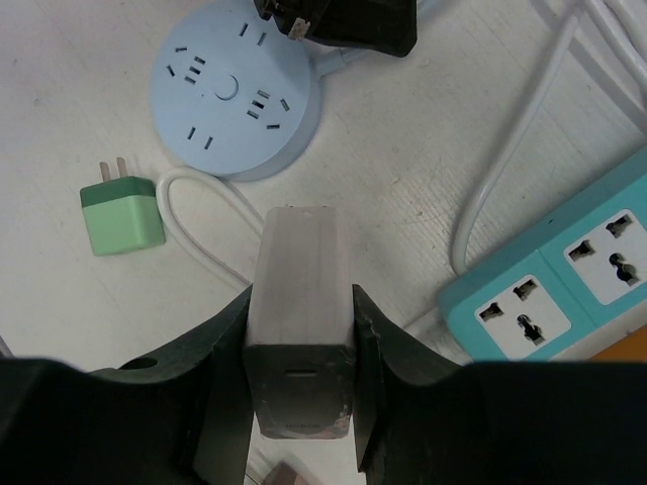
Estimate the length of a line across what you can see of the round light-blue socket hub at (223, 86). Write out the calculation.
Actual size ≈ 10.2 cm
Endpoints: (166, 40), (296, 145)
Size in pixels = √((296 - 166)² + (145 - 40)²) = 167 px
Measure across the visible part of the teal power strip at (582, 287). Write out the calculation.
Actual size ≈ 5.8 cm
Endpoints: (537, 223), (608, 325)
Size in pixels = √((608 - 537)² + (325 - 223)²) = 124 px
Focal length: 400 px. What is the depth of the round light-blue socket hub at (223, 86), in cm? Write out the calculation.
Depth = focal length · actual size / size in pixels = 400 · 10.2 / 167 = 24.4 cm
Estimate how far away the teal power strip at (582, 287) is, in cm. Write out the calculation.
Depth = focal length · actual size / size in pixels = 400 · 5.8 / 124 = 18.7 cm
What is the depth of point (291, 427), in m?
0.118
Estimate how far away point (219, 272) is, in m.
0.262
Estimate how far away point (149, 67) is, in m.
0.268
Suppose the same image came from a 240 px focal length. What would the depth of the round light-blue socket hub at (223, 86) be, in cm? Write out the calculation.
Depth = focal length · actual size / size in pixels = 240 · 10.2 / 167 = 14.7 cm
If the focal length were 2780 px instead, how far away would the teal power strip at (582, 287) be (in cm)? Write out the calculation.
Depth = focal length · actual size / size in pixels = 2780 · 5.8 / 124 = 130.0 cm
